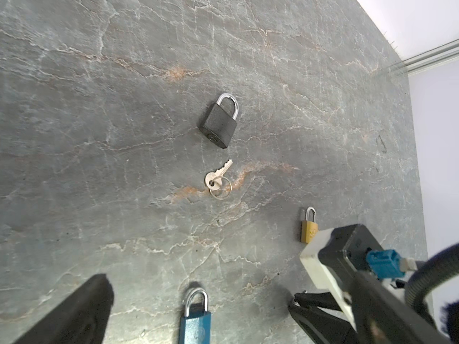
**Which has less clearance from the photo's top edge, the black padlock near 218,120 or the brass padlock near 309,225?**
The black padlock.

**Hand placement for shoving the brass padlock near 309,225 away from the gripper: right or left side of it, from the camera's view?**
Left.

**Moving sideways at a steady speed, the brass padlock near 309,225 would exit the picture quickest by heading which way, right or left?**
Right.

